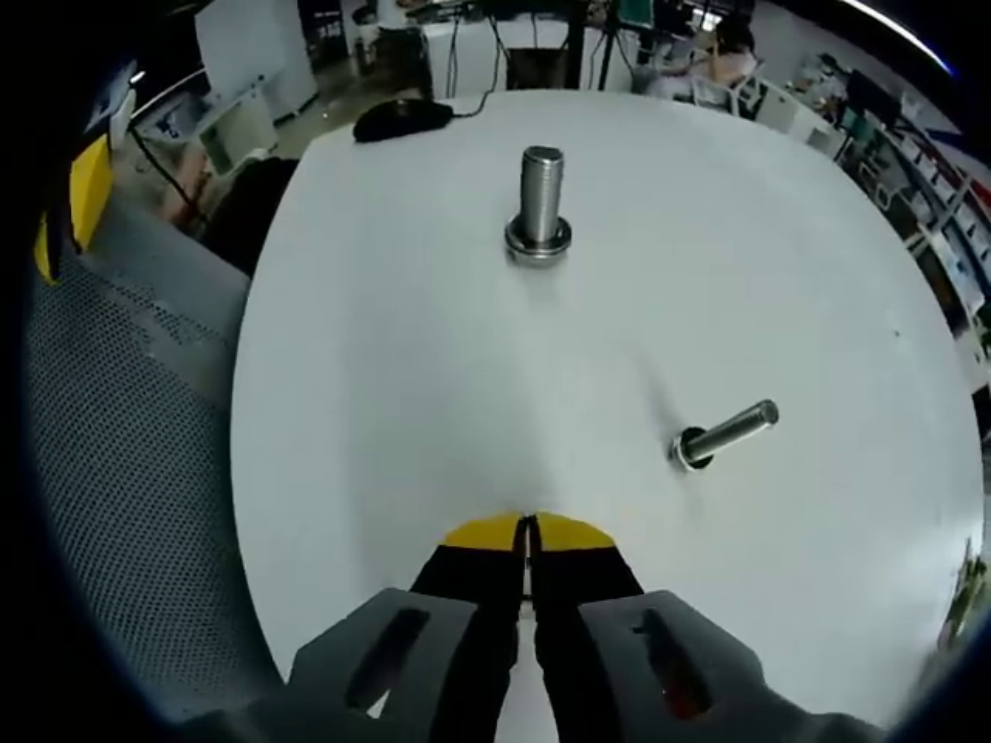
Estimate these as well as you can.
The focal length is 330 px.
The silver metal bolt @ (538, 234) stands 66 millimeters high.
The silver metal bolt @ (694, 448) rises 59 millimeters from the table.
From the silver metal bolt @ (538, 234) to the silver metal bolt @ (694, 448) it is 126 millimeters.
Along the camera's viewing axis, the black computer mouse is 246 millimeters out.
